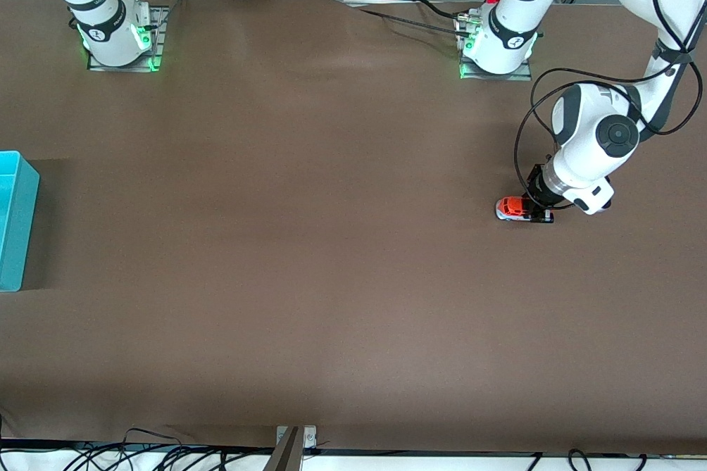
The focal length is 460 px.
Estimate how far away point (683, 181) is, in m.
1.15
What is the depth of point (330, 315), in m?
1.04
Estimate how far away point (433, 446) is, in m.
0.95
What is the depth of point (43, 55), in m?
1.27
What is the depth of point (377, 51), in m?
1.24
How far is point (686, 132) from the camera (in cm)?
119.3
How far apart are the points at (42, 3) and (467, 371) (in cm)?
150.0
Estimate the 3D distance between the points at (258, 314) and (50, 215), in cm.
56.6
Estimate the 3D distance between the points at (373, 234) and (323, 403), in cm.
40.1
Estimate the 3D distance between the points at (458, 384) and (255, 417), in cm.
44.0
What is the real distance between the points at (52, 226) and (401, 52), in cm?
100.3
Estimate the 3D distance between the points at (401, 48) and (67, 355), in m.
1.12
